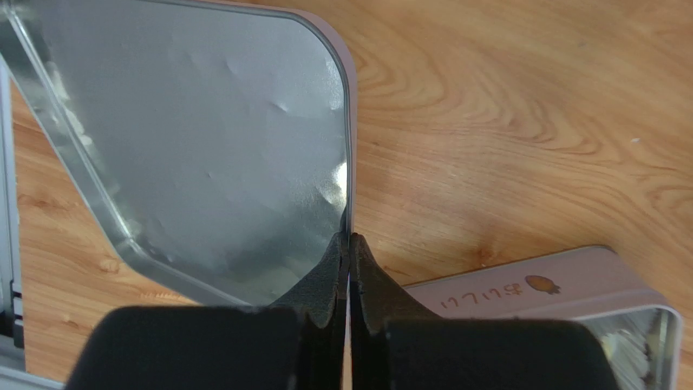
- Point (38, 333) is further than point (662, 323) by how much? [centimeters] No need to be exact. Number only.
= 9
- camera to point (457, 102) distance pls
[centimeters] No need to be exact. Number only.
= 20
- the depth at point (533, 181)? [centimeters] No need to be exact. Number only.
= 22
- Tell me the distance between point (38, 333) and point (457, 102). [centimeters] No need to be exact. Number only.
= 40
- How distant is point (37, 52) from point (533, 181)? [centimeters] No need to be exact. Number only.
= 31
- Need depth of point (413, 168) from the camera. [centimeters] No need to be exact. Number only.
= 22
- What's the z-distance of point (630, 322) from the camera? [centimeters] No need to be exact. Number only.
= 23
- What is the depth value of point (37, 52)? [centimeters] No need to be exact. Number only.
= 20
